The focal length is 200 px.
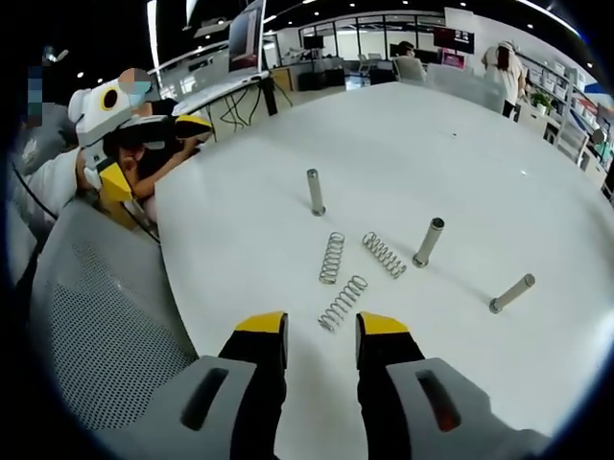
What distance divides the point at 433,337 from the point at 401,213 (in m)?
0.143

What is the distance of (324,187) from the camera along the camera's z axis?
273 mm

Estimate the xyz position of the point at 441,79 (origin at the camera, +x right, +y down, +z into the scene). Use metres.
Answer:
(0.655, -0.765, 0.682)

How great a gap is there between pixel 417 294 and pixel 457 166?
0.828ft

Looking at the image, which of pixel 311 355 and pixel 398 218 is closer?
pixel 311 355

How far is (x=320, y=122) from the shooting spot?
45.6cm

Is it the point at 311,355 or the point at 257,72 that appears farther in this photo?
the point at 257,72

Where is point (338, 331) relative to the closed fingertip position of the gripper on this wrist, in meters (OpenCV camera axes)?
(0.015, 0.022, 0.024)

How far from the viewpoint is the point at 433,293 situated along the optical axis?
154mm

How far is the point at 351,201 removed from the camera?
247 mm

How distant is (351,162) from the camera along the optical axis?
1.012 ft

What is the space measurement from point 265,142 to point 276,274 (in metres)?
0.333

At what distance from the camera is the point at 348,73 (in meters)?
4.188

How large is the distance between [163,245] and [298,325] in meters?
0.241

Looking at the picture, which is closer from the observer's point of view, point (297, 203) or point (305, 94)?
point (297, 203)

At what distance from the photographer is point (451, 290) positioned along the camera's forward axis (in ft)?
0.494

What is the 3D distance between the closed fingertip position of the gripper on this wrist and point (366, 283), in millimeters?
65

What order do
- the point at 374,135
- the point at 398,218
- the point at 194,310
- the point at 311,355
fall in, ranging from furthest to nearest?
the point at 374,135 → the point at 398,218 → the point at 194,310 → the point at 311,355

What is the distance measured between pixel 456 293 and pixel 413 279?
46 millimetres

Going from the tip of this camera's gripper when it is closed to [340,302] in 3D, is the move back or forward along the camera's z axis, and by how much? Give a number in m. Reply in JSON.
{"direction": "forward", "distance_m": 0.040}

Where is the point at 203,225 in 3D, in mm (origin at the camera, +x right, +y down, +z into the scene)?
(-158, -2, 261)

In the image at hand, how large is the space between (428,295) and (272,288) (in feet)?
0.471

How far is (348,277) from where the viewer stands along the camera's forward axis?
0.592 ft

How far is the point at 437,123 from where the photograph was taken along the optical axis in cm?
41.0

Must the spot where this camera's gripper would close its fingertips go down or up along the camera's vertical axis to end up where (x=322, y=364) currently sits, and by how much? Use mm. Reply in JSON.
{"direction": "down", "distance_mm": 45}

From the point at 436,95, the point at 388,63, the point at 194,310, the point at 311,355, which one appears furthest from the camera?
the point at 388,63

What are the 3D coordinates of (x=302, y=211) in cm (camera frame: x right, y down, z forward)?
(-1.5, -2.0, 24.8)
